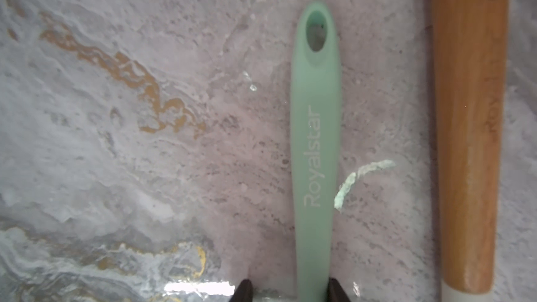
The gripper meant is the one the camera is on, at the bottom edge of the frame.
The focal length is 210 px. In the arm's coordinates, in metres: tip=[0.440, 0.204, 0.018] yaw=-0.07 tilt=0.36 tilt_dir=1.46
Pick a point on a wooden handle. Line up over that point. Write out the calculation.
Wooden handle: at (468, 153)
Going straight down, the gripper lands at: (288, 287)
Error right in the image: about 0.065 m
Error up in the image: about 0.061 m
Image right, in the arm's axes = (cos(yaw), sin(yaw)) = (cos(-0.07), sin(-0.07)) = (0.998, -0.070)
Image up, in the arm's axes = (-sin(yaw), cos(yaw)) = (0.070, 0.998)
Move = error right * image right + error up * image up = 0.065 * (0.998, -0.070) + 0.061 * (0.070, 0.998) = (0.069, 0.056) m
Goal = tip + move = (0.440, 0.204) + (0.069, 0.056) = (0.509, 0.260) m
Length of the move = sqrt(0.069^2 + 0.056^2) = 0.089 m
Lined up before moving (within 0.02 m)? 0.089 >= 0.02, so no
